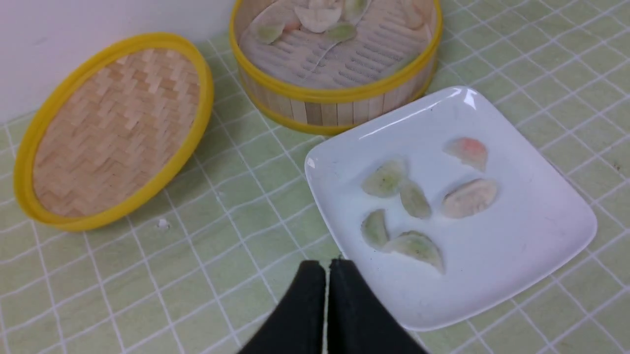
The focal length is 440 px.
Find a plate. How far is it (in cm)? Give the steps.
Position in the image: (506, 246)
Opposite edges: (395, 109), (506, 299)
Size in the image = √((506 − 395)² + (299 − 109)²) = 220 px
Real size ≈ 23.7 cm
Distance from the camera = focal length × real size / size in the image = 440 × 23.7 / 220 = 47.4 cm
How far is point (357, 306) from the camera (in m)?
0.09
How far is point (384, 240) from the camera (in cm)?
44.6
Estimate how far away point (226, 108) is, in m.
0.57
